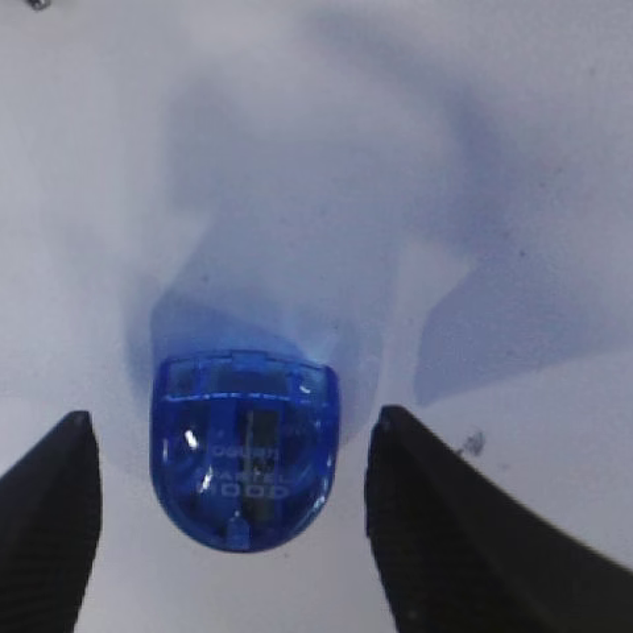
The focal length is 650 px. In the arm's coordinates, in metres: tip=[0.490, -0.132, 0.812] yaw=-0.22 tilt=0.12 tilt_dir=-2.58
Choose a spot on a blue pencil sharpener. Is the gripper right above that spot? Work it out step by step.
Blue pencil sharpener: pixel (244, 450)
Spot straight below the gripper: (228, 421)
Error right in the picture ~ 0.002 m
Error up in the picture ~ -0.006 m
Picture right, in the arm's axes = (cos(yaw), sin(yaw)) = (cos(-0.22), sin(-0.22)) = (0.976, -0.218)
Picture up, in the arm's axes = (-sin(yaw), cos(yaw)) = (0.218, 0.976)
Move = error right * picture right + error up * picture up = 0.002 * (0.976, -0.218) + (-0.006) * (0.218, 0.976) = (0.001, -0.006) m
Goal = tip + move = (0.490, -0.132) + (0.001, -0.006) = (0.491, -0.138) m
Distance to move = sqrt(0.001**2 + (-0.006)**2) = 0.006 m
Lined up (within 0.02 m)? 0.006 < 0.02, so yes
